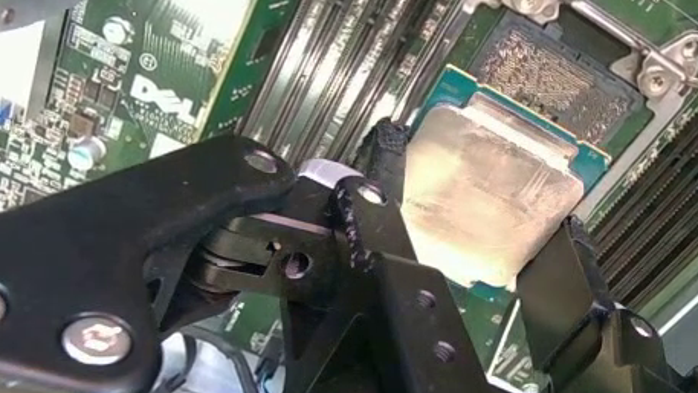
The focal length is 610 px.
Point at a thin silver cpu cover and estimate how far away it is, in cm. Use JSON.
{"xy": [492, 187], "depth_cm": 14.3}
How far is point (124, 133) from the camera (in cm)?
19.8
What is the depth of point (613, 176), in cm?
20.0
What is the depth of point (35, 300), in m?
0.061
